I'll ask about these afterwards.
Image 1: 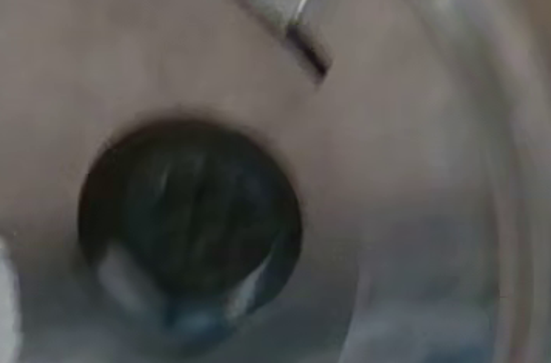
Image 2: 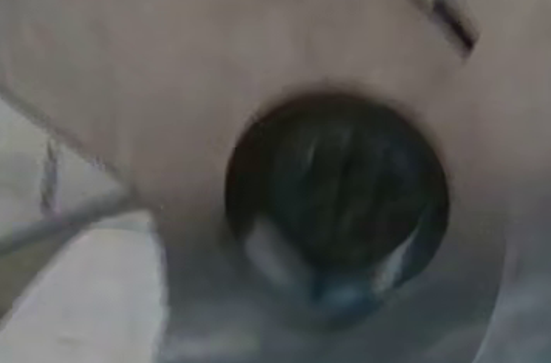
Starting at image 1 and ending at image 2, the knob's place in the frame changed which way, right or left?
Right.

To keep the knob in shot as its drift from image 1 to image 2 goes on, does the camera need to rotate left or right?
Right.

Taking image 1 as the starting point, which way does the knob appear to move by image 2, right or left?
Right.

